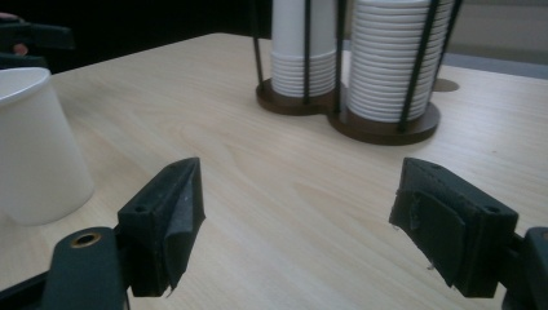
Pixel column 520, row 158 appears at a camera distance of 0.217 metres.
Relative to the camera, pixel column 242, row 270 sits at a depth of 0.161 metres.
The distance between the lens and pixel column 237, row 22 is 1.435 metres.
For pixel column 39, row 225 versus pixel column 442, row 144, the deeper object is pixel column 442, row 144.
The depth of pixel column 380, row 140 is 0.247 metres.
Along the camera's viewing axis, pixel column 450, row 52 is 1.329 metres out.
